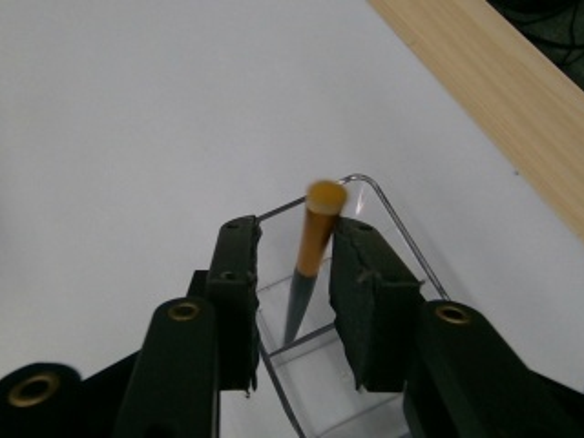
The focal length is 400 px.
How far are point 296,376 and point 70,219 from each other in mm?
172

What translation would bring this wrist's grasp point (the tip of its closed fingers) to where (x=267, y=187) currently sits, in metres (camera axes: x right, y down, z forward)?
(-0.014, -0.029, 0.142)

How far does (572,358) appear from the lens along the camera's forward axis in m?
0.222

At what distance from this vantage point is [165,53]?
0.295 m

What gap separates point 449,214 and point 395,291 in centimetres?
19.4

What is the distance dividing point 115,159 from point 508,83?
0.991 ft

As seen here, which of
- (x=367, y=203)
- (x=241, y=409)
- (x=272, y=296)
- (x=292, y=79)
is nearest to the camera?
(x=241, y=409)

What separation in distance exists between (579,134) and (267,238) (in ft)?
0.805

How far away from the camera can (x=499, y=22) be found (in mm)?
347

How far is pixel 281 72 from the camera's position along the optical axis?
289mm

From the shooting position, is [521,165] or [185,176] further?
[521,165]

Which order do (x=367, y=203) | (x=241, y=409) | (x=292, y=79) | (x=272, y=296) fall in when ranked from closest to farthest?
(x=241, y=409) → (x=272, y=296) → (x=367, y=203) → (x=292, y=79)

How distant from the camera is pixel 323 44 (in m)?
0.299

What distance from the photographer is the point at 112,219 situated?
245mm

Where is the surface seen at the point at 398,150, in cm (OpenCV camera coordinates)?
(6.9, -4.5, 26.7)

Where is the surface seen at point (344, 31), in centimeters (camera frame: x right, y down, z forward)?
(3.9, -14.2, 30.5)

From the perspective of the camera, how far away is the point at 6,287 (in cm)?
22.8

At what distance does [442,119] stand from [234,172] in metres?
0.146

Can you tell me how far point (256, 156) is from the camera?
10.36 inches

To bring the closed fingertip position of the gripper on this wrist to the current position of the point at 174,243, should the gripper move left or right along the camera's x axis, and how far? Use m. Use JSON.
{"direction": "left", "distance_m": 0.071}

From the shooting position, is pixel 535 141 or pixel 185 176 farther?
pixel 535 141

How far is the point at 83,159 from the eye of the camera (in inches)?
10.27

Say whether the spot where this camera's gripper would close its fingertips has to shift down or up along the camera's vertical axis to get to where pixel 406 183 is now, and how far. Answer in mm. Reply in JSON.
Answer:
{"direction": "up", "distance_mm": 31}

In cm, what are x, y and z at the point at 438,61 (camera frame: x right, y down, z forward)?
(11.7, -12.7, 33.1)

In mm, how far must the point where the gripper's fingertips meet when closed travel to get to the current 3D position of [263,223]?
133

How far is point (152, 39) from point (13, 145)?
131 mm

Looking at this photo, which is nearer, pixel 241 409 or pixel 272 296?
pixel 241 409
